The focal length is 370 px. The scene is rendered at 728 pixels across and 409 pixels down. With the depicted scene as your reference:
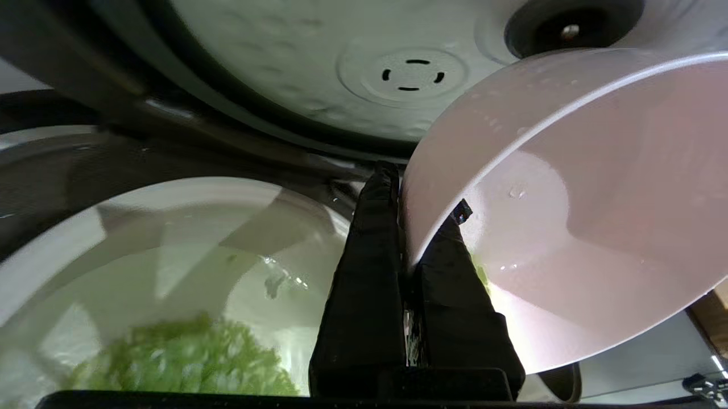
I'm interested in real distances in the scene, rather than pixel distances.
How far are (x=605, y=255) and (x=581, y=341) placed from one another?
4.1 centimetres

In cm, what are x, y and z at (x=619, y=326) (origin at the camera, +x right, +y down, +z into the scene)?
(11.1, 5.2, 15.8)

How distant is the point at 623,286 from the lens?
6.43 inches

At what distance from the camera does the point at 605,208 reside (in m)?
0.164

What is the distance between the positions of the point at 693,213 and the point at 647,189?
17 millimetres

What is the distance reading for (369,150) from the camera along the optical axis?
243 mm

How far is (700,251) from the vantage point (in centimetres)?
14.3

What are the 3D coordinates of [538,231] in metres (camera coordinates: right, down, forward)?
(0.085, 0.012, 0.177)

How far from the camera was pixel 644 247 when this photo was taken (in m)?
0.158

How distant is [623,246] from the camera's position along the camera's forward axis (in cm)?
16.4

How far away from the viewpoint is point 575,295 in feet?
0.568

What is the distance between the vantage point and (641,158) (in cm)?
14.6

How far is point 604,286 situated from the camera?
0.550 ft

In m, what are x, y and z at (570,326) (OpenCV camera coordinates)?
(0.097, 0.055, 0.170)
